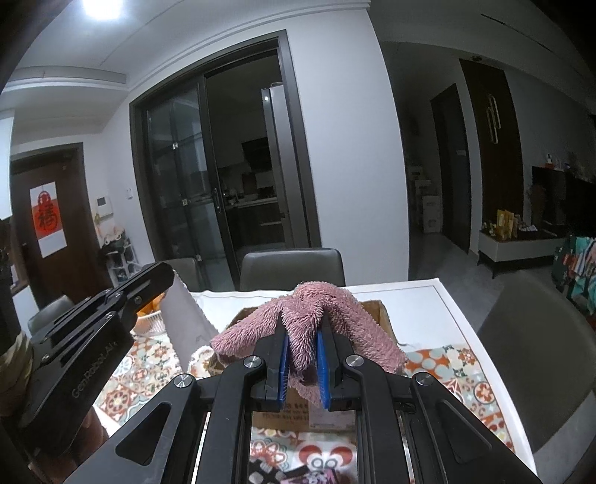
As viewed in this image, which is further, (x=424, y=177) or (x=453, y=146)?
(x=424, y=177)

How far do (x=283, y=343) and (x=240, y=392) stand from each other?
0.118 feet

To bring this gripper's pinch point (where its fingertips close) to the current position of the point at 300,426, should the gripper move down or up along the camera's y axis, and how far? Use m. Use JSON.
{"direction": "down", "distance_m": 0.206}

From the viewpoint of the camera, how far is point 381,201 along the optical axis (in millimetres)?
1340

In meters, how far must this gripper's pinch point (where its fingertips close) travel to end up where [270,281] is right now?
0.65

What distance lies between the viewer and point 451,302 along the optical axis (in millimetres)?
498

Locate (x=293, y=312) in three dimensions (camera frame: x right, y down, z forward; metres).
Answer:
(-0.004, 0.030, 0.124)

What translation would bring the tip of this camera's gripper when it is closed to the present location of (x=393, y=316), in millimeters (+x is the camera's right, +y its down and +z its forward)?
(222, 108, 384)

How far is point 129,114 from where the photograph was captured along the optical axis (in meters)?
1.36

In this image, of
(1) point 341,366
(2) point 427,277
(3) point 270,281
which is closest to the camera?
(1) point 341,366

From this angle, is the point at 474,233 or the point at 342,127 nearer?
the point at 342,127

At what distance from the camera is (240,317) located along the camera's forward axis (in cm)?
35.8

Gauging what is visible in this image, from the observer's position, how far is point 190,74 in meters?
1.23

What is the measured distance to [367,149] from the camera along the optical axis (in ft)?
4.06

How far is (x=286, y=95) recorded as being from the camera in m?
1.20

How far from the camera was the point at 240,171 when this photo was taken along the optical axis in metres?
3.55

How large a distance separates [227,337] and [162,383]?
0.43 m

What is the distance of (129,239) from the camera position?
184.1 centimetres

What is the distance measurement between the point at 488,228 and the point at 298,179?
1950 millimetres

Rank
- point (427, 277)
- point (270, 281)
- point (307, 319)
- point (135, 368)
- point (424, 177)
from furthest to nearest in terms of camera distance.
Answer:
point (424, 177) → point (427, 277) → point (270, 281) → point (135, 368) → point (307, 319)

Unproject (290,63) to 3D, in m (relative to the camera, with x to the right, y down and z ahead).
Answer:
(-0.070, -1.254, 1.096)

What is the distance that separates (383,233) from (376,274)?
0.30 m

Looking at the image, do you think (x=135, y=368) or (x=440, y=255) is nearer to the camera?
(x=135, y=368)

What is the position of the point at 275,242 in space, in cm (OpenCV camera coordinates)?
(-41.0, -22.4, 355.9)

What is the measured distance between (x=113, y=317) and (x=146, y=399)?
17.06 inches

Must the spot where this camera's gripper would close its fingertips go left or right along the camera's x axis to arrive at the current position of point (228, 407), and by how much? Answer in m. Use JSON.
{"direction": "left", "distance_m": 0.023}

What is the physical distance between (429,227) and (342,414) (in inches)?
138.71
